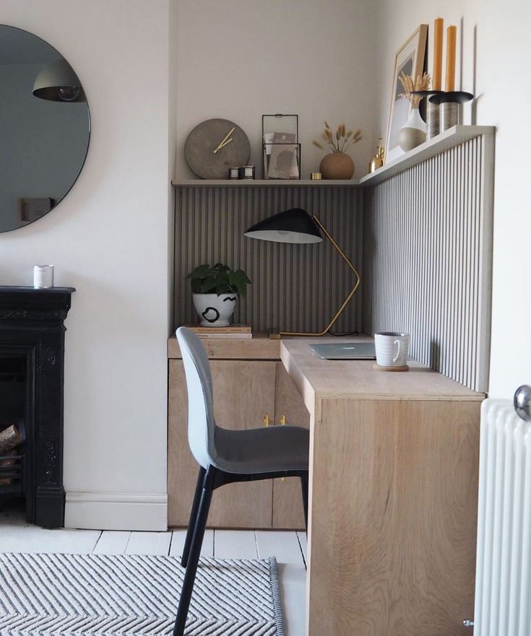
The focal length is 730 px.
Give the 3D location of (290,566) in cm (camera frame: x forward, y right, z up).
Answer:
(273, 9, -93)

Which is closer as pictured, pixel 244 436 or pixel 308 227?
pixel 244 436

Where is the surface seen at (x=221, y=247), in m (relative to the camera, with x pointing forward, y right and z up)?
(3.43, -0.21, 0.33)

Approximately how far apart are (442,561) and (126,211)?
1888 millimetres

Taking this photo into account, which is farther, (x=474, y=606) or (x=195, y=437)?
(x=195, y=437)

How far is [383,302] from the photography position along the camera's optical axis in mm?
3039

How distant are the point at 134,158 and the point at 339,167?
910 millimetres

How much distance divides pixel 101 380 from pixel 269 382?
705mm

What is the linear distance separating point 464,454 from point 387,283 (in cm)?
120

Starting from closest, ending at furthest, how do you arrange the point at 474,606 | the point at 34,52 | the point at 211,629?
1. the point at 474,606
2. the point at 211,629
3. the point at 34,52

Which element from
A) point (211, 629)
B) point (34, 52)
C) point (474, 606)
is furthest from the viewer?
point (34, 52)

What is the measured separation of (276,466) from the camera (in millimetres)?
2244

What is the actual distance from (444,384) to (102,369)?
1565mm

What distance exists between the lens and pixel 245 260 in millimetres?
3438

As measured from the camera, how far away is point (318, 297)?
345cm

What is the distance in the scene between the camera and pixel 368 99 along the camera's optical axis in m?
3.42

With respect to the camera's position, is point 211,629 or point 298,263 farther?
point 298,263

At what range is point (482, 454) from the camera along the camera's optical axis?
65.0 inches

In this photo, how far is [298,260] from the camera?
3.44 metres

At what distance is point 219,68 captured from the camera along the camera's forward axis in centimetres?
340

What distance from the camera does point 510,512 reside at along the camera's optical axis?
1.52 meters

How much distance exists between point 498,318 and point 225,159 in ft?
5.94

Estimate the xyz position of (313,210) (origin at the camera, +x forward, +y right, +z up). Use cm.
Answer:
(341, 22, 50)
